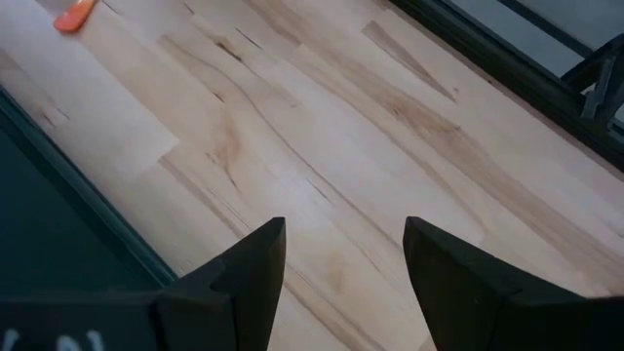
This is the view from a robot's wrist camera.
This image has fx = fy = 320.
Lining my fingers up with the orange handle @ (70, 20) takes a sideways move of 21.2 cm left.
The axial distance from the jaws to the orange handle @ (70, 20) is 19.2 cm.
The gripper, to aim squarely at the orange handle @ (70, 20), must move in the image up.
